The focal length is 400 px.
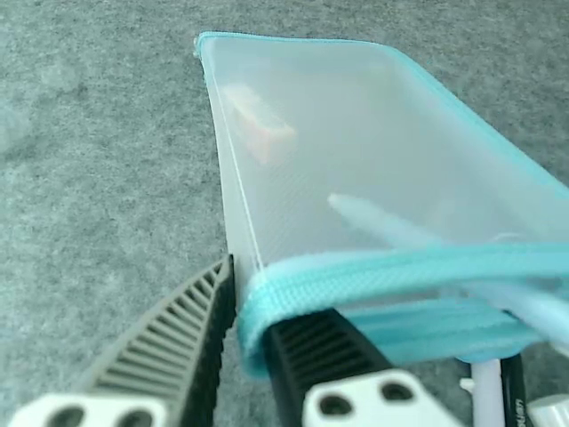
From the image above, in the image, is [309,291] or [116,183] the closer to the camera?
[309,291]

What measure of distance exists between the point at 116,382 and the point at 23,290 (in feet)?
0.451

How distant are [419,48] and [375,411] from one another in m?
0.276

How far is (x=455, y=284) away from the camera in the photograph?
0.384 feet

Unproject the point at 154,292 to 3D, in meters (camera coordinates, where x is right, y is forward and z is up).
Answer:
(-0.061, 0.192, -0.037)

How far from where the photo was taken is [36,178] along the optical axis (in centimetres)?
21.4

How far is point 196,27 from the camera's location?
0.277 metres

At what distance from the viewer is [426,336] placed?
13.8 centimetres

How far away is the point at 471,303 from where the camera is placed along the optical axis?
0.135m

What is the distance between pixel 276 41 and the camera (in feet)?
0.846

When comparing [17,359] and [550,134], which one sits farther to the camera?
[550,134]

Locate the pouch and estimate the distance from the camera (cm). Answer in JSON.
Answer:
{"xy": [356, 143], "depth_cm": 21.0}

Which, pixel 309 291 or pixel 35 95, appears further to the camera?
pixel 35 95

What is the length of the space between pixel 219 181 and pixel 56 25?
0.163m

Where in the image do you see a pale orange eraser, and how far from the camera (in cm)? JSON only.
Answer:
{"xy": [260, 123], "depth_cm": 21.0}

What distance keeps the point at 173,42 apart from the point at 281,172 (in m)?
0.144

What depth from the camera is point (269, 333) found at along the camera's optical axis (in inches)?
4.00

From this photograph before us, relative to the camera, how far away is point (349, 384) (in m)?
0.076

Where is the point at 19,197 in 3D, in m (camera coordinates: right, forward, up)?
(-0.137, 0.208, 0.009)
